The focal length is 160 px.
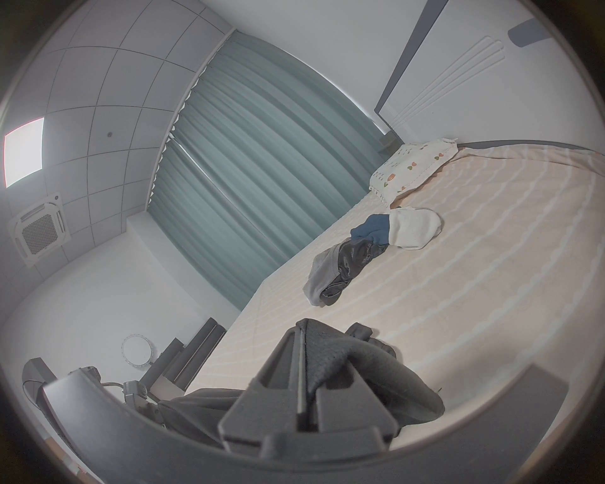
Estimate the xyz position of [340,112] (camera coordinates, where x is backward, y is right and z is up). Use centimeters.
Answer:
(-126.3, 36.4, 121.3)

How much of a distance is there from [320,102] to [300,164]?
65.7cm

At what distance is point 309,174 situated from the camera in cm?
156.7

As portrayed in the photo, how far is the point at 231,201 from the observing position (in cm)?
189.7

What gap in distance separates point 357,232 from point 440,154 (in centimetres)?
51.9

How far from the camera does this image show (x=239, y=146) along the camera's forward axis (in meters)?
1.592

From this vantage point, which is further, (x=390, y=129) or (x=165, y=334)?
(x=165, y=334)

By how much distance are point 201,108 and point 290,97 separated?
1164 millimetres

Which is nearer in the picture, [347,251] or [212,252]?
[347,251]

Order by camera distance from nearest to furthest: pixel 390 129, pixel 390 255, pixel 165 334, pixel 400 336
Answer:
pixel 400 336 → pixel 390 255 → pixel 390 129 → pixel 165 334

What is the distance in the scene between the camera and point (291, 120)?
4.532 ft

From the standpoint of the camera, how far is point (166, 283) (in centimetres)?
227.3

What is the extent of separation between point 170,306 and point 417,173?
3404mm

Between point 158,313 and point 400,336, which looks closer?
point 400,336

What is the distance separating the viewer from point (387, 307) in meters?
0.323

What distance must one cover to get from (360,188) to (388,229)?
48.44 inches

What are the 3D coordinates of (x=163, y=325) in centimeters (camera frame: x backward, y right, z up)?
(-191.2, -218.9, -132.3)

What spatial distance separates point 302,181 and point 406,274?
1.465 m

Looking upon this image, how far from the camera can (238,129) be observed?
4.962ft

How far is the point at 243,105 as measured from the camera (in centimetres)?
138.7

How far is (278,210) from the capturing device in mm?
1802

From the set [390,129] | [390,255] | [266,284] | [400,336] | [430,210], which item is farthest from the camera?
[266,284]

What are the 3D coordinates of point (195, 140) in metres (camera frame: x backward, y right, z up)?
(-1.651, -1.376, 1.314)
